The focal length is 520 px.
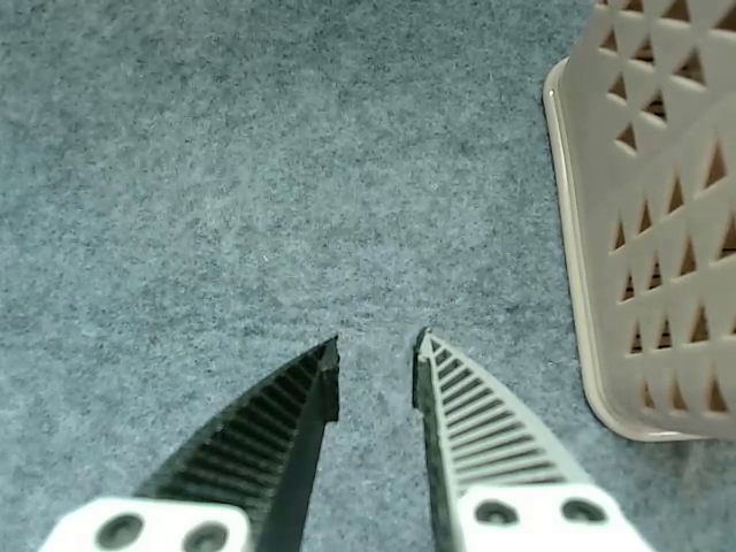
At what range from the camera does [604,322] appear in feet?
0.54

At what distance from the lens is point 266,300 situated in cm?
18.6

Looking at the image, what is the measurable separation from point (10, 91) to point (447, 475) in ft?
0.75

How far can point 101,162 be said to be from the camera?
0.20 metres

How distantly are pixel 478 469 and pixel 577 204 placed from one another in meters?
0.12

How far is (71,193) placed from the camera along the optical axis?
0.651 feet

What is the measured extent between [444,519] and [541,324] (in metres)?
0.11

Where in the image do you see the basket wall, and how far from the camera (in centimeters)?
(656, 220), 13.2 centimeters

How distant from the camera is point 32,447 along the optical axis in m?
0.18

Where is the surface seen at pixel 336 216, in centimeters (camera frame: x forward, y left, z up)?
(19.3, 1.2, 2.2)

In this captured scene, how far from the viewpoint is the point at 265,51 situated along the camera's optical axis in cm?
21.1

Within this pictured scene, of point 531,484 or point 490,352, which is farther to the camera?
point 490,352

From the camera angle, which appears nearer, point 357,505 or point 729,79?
point 729,79

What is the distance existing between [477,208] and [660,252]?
7.2cm

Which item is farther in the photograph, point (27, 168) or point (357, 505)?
point (27, 168)

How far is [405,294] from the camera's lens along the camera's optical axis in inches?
7.30

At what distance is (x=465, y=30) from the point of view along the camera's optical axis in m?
0.21

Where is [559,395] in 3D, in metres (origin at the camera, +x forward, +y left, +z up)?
(0.175, -0.065, -0.040)
